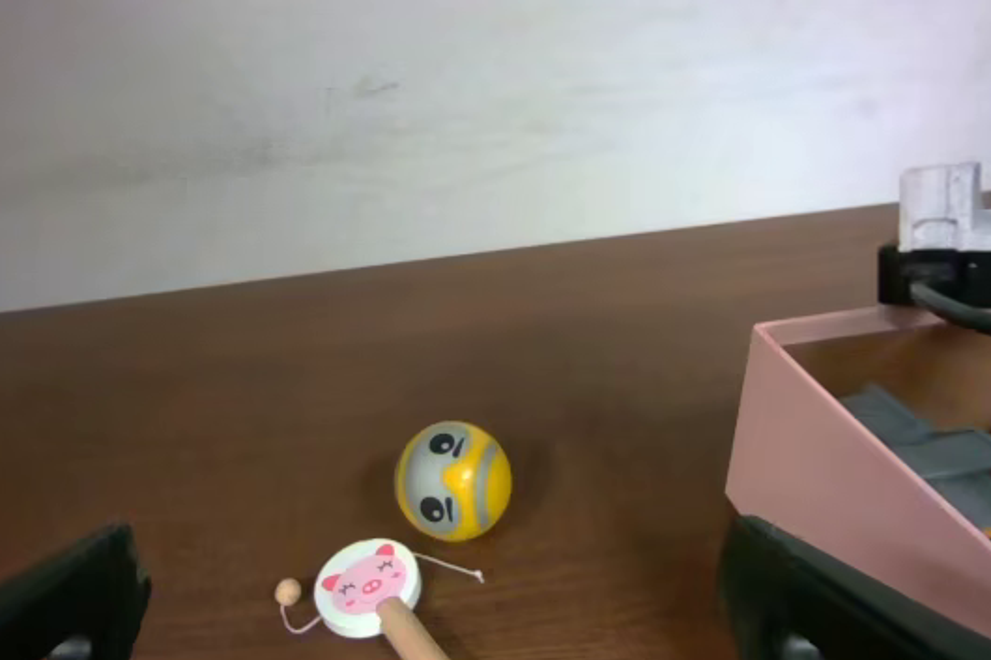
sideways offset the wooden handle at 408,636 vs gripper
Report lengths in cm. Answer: left by 1.2 centimeters
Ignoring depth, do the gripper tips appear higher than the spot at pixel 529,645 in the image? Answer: yes
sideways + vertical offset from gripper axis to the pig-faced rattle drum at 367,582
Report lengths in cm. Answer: left by 3.3 centimeters, down by 15.4 centimeters
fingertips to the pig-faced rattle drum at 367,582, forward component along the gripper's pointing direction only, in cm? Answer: around 13.3 centimeters
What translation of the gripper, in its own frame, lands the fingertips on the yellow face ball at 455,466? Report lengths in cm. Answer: right by 0.8 centimeters, down by 10.5 centimeters, forward by 15.6 centimeters
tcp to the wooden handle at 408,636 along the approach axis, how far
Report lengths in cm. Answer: around 10.3 centimeters
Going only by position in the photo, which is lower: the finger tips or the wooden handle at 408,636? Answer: the wooden handle at 408,636
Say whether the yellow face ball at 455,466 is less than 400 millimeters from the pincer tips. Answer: yes
